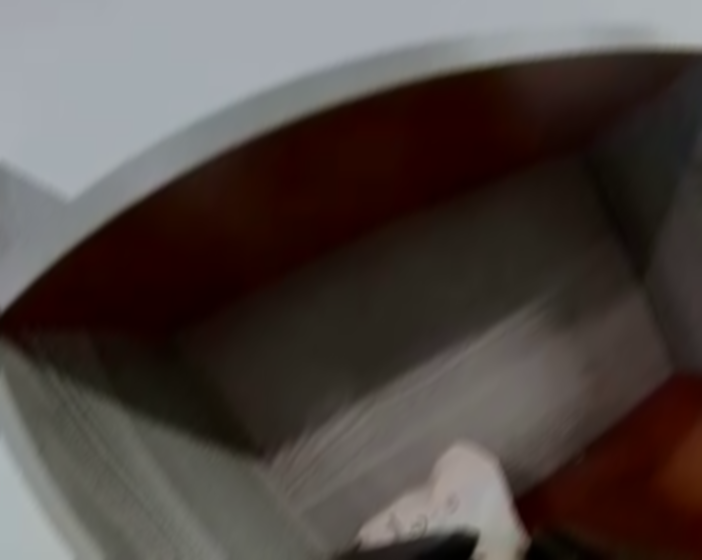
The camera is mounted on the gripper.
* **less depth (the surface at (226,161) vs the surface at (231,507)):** surface at (226,161)
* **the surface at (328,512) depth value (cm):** 18.9
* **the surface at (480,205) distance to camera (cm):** 21.9
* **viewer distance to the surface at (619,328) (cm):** 20.4
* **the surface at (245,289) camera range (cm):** 20.5
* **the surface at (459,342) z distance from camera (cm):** 20.4
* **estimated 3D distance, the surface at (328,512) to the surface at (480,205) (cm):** 21.5
